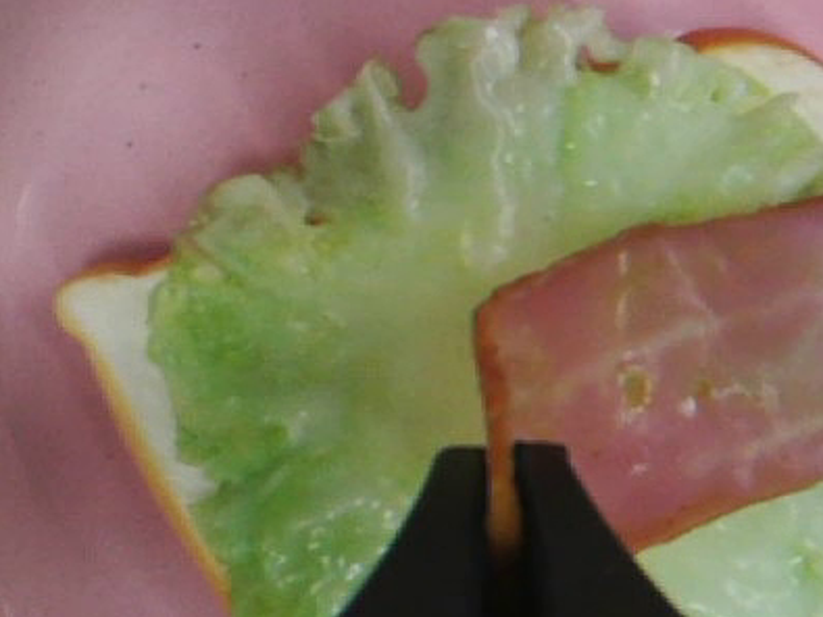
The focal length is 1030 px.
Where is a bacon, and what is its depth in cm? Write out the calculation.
Pixel: (721, 363)
Edge pixels: (712, 222), (802, 486)
Apparent size = √((802 - 712)² + (486 - 222)²) = 279 px
Actual size ≈ 4.1 cm
Distance from the camera = focal length · actual size / apparent size = 1030 · 4.1 / 279 = 15.1 cm
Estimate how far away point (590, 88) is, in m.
0.155
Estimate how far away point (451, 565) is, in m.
0.089
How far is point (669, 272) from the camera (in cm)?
14.5
